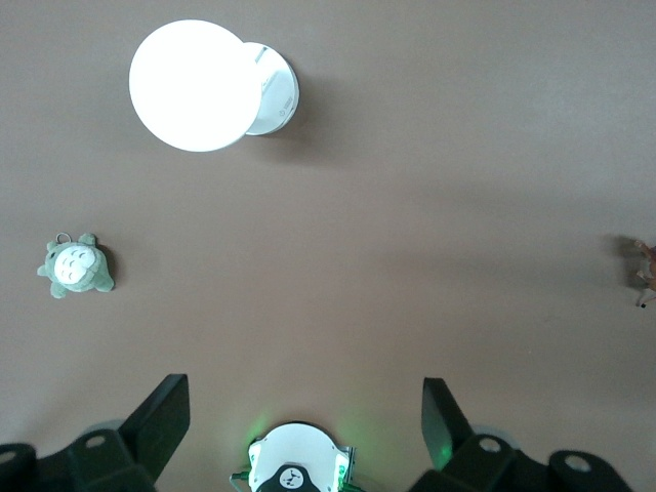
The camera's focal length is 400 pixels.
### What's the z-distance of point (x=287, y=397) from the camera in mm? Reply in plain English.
From the viewpoint of this photo, point (x=287, y=397) is 714 mm away.

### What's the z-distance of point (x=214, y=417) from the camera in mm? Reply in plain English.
From the viewpoint of this photo, point (x=214, y=417) is 739 mm away.

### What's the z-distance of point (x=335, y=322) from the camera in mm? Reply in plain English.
From the viewpoint of this photo, point (x=335, y=322) is 664 mm away.

